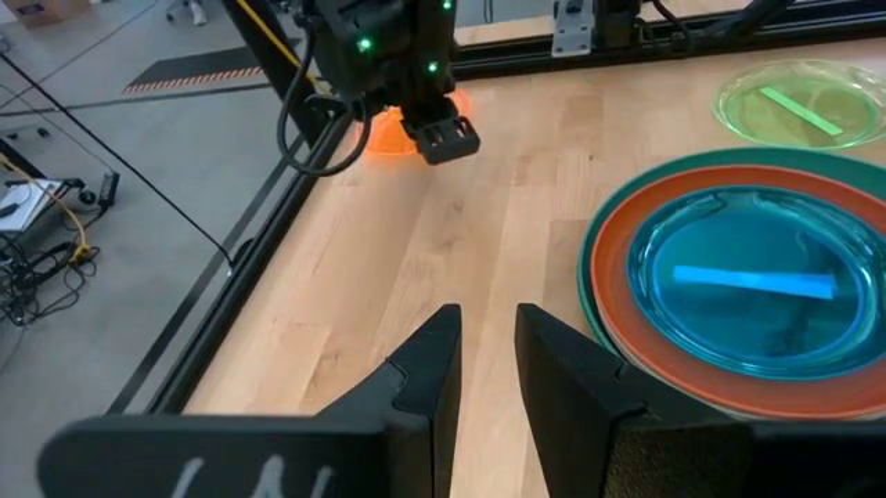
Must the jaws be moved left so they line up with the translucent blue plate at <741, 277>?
no
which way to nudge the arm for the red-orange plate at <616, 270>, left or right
Right, judging by the image.
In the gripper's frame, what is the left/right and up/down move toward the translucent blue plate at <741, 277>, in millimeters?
The gripper should go 200mm right and 69mm down.
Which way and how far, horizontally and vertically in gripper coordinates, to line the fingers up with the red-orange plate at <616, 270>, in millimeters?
Move 116mm right and 70mm down.
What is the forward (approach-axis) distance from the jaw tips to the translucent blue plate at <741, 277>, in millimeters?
Still 198mm.
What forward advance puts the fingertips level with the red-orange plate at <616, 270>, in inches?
8.4in.
